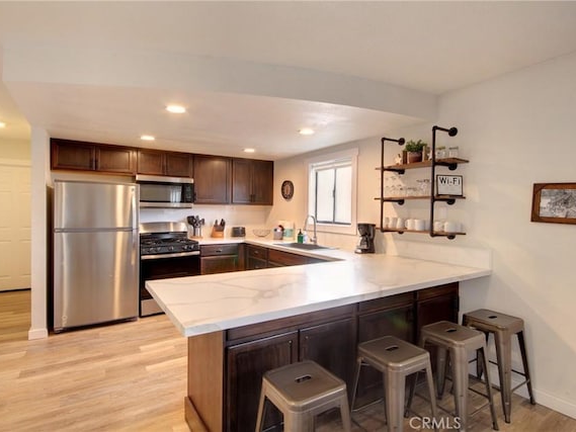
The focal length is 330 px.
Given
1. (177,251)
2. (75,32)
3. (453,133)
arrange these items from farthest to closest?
(177,251)
(453,133)
(75,32)

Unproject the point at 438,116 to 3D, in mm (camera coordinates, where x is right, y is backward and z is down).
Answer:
(1307, -2886, -861)

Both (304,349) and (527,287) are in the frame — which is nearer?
(304,349)

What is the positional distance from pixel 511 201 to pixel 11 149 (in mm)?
6227

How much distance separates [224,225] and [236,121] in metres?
2.53

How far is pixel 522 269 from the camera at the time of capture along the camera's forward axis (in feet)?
7.71

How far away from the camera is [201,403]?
1861 mm

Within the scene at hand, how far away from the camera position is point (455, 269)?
2.56 m

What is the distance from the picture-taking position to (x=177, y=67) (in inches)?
82.0

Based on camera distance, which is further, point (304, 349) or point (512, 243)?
point (512, 243)

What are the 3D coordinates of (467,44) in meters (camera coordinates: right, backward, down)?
(1.05, -1.96, -1.01)

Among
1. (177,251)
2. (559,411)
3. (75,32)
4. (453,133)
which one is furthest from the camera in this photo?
(177,251)

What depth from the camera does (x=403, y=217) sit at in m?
3.25

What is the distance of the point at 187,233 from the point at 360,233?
8.50 feet

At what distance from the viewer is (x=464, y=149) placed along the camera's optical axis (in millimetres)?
2712

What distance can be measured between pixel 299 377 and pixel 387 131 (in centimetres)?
251

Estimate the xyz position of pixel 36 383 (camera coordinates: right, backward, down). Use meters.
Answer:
(-1.89, -2.49, 1.26)

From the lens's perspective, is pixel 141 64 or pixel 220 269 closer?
pixel 141 64

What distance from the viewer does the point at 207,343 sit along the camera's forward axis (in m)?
1.76

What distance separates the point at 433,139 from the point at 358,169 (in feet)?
3.70

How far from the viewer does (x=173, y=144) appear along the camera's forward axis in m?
4.04

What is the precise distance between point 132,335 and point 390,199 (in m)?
2.96

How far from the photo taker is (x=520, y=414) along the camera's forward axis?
84.7 inches
